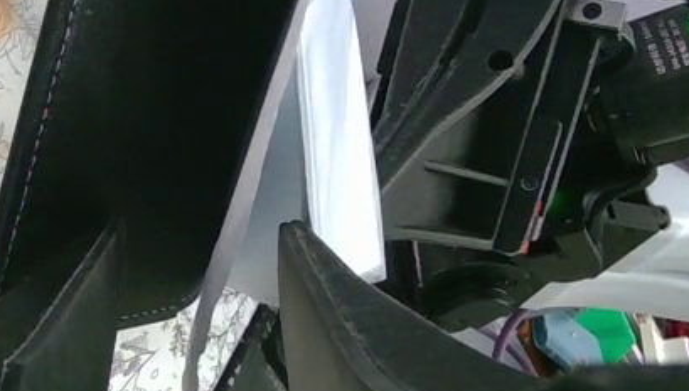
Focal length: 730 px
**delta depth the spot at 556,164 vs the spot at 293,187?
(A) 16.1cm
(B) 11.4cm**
B

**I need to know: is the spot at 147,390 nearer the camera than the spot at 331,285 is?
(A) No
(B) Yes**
A

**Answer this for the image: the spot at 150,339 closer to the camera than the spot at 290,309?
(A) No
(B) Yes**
A

